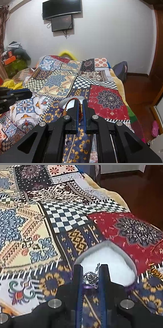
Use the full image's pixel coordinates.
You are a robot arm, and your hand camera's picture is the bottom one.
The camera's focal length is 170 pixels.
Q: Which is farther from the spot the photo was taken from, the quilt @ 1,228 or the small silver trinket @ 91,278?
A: The quilt
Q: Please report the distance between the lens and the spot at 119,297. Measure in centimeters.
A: 9 centimeters
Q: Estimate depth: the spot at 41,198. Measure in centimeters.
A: 58 centimeters
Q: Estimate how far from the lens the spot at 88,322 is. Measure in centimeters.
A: 23 centimeters
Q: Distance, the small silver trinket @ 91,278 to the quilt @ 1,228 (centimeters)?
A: 22 centimeters
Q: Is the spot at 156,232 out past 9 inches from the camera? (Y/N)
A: Y
